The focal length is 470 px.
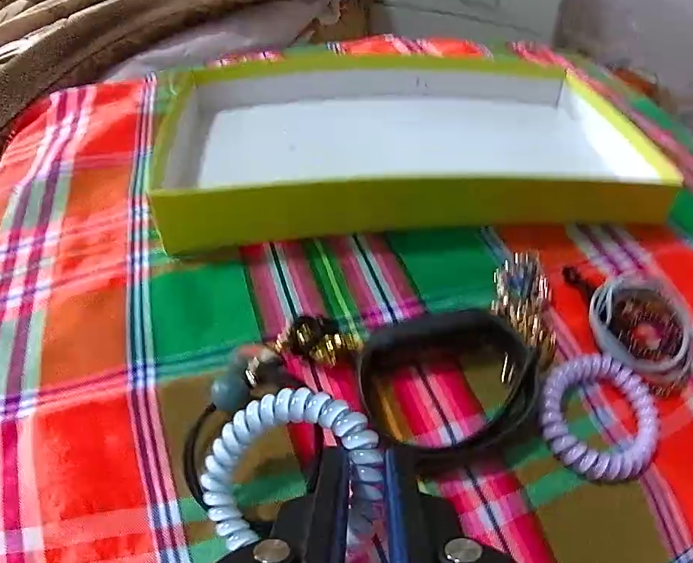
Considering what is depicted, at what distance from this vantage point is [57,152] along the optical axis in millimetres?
262

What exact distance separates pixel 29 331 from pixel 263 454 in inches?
4.77

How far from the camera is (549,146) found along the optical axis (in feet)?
0.919

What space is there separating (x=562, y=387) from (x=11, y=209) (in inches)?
11.70

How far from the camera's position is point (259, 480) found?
135mm

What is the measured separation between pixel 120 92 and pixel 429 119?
240 millimetres

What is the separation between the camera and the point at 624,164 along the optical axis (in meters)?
0.262

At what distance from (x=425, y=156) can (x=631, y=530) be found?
0.699 feet

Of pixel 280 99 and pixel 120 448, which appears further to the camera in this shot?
pixel 280 99

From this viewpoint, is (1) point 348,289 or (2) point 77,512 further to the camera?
(1) point 348,289

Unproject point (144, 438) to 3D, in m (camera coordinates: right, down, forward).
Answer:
(-0.069, 0.052, 0.141)

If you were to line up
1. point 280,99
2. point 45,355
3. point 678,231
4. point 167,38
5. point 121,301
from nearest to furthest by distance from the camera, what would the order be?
1. point 45,355
2. point 121,301
3. point 678,231
4. point 280,99
5. point 167,38

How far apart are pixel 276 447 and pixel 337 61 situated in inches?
9.86

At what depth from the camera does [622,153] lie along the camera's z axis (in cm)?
26.1

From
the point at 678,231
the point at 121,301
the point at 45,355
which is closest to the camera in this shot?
the point at 45,355

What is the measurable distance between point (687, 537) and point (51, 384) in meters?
0.246

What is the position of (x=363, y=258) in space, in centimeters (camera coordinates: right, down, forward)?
(0.7, -1.0, 20.2)

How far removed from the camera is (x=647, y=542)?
0.116 metres

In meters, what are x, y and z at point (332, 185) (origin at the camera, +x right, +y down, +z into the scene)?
(-0.006, -0.039, 0.186)

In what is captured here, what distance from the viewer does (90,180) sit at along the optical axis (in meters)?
0.243

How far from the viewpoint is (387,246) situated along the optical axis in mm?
208

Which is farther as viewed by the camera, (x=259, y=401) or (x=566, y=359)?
(x=566, y=359)

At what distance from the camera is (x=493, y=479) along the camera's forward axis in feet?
0.444
